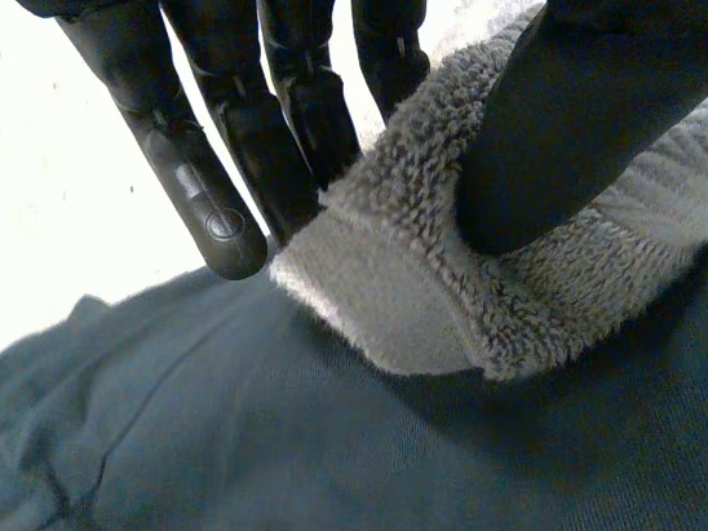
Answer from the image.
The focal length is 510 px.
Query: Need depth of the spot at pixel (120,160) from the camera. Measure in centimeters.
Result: 56.1 centimeters
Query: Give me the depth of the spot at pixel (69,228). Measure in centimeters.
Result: 55.1 centimeters
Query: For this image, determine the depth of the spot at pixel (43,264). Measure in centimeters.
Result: 54.5 centimeters
